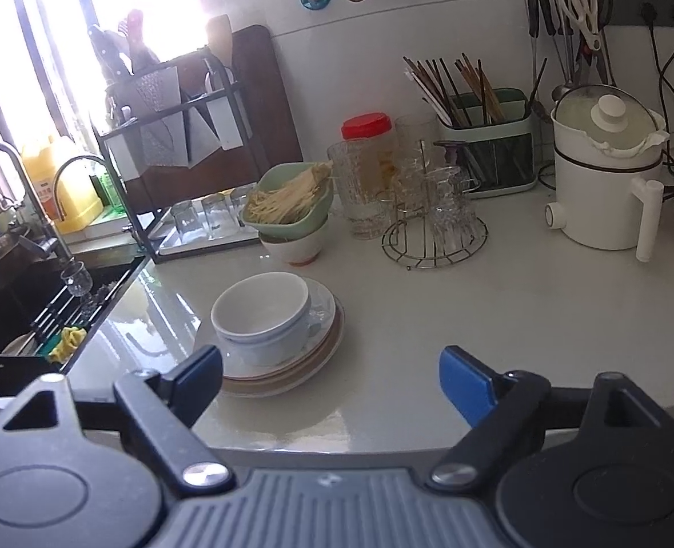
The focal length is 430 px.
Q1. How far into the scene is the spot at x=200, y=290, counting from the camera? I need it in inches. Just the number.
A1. 27.6

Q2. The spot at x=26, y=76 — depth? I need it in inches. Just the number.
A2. 34.9

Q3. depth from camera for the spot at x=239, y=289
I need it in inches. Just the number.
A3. 20.6

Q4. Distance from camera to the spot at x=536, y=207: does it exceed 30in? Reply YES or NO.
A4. NO

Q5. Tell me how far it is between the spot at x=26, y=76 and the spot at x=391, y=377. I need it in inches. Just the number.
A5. 49.4

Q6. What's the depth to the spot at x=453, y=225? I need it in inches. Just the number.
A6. 22.0

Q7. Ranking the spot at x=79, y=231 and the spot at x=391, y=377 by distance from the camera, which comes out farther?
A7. spot at x=79, y=231

